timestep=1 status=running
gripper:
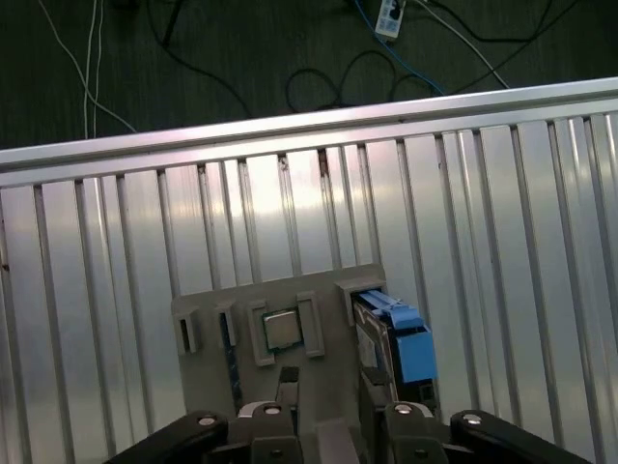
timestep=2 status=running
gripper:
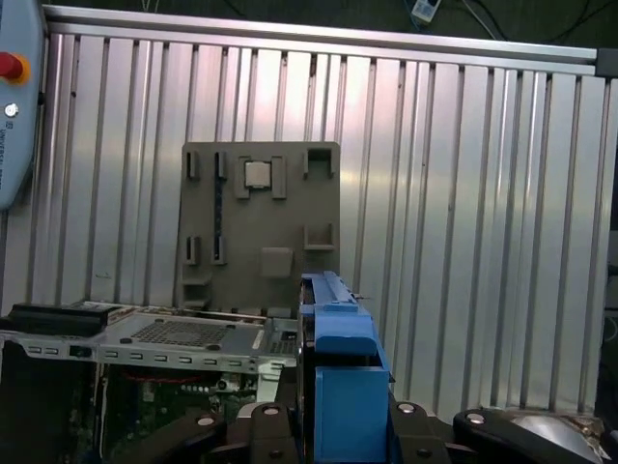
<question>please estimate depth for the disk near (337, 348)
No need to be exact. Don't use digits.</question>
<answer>one hundred twelve millimetres</answer>
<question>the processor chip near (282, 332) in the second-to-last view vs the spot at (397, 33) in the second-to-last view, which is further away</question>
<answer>the spot at (397, 33) in the second-to-last view</answer>
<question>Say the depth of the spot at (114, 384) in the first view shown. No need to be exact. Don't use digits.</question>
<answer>three hundred sixty-seven millimetres</answer>
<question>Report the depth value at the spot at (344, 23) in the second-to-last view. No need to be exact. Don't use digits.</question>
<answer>one thousand two hundred forty-five millimetres</answer>
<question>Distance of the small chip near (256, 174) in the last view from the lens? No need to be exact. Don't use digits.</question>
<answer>four hundred ninety-five millimetres</answer>
